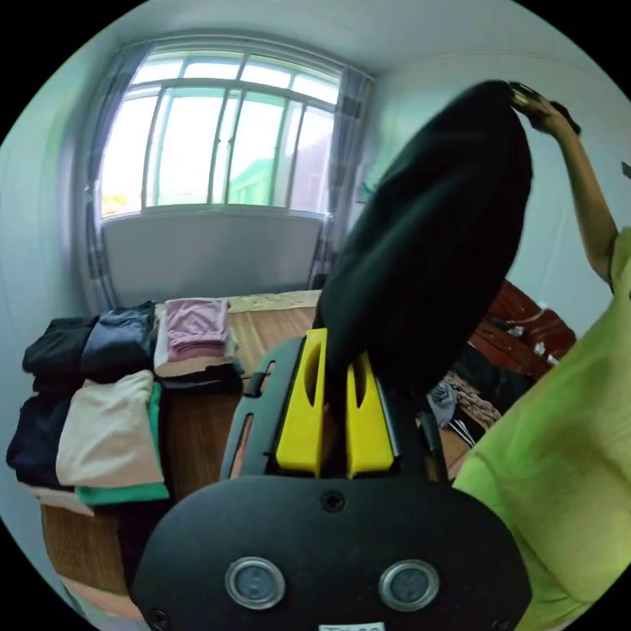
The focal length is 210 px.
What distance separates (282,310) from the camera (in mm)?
1515

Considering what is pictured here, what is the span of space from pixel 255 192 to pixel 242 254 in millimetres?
673

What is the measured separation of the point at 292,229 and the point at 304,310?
47.44 inches

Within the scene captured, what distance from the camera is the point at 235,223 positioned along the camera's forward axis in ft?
6.49

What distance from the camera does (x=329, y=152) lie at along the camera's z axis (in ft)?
6.57

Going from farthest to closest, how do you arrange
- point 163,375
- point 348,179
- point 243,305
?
1. point 348,179
2. point 243,305
3. point 163,375

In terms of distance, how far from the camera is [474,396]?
812mm

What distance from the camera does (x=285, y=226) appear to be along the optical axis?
2.24 m

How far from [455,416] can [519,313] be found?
2.735 feet

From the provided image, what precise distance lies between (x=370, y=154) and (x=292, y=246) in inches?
54.54

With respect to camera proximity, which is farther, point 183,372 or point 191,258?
point 191,258

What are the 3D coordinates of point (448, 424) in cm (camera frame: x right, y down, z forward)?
(56.3, 45.7, 71.0)

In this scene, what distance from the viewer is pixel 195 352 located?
2.068ft

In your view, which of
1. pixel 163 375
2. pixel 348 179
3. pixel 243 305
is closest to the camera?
pixel 163 375

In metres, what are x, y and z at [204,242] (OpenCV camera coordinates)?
(-1.093, -0.726, 1.902)

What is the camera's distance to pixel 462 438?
25.90 inches

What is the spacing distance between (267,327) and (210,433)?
74.1cm

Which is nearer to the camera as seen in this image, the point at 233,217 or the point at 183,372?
the point at 183,372

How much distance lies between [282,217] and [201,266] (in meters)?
0.99

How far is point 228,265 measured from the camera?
2.11 meters

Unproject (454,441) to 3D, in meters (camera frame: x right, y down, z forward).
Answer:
(0.562, 0.507, 0.649)

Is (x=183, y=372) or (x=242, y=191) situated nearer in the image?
(x=183, y=372)

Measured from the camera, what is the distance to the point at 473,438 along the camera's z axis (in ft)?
2.09
